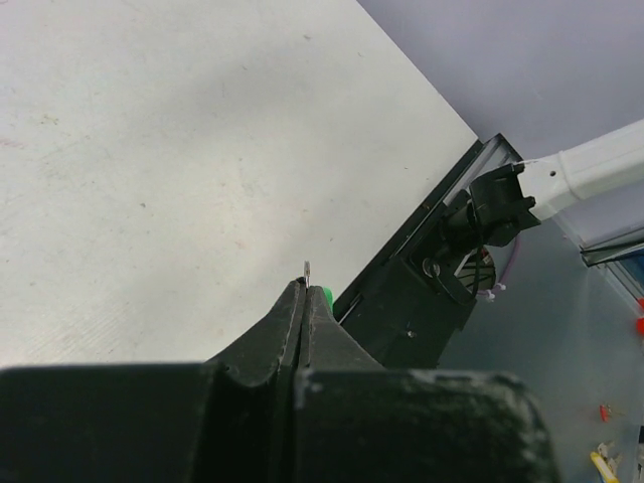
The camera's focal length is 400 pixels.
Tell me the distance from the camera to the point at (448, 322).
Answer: 0.545 m
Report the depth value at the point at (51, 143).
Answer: 0.397 m
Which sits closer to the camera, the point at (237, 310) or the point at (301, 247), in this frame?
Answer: The point at (237, 310)
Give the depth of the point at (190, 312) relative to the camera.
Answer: 0.400 m
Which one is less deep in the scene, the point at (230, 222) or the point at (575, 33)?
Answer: The point at (230, 222)
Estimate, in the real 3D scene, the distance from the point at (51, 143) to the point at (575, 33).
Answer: 0.733 m
